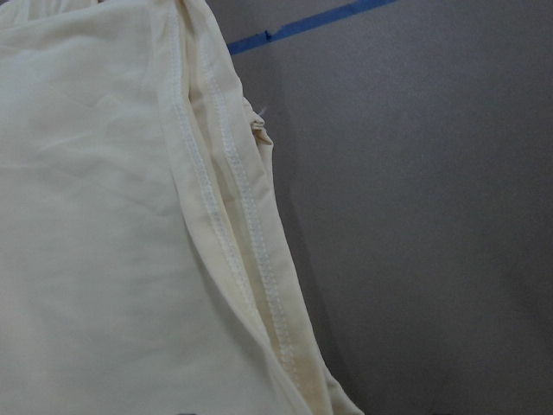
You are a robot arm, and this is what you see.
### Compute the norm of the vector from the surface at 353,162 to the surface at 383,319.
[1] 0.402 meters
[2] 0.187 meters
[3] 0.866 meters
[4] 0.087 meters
[4]

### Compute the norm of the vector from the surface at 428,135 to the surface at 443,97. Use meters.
0.026 meters.

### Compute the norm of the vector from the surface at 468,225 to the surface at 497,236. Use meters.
0.014 meters.

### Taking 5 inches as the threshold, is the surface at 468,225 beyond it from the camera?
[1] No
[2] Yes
[2]

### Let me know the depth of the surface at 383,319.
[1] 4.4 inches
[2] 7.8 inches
[2]

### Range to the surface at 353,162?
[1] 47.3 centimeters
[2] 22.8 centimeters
[2]

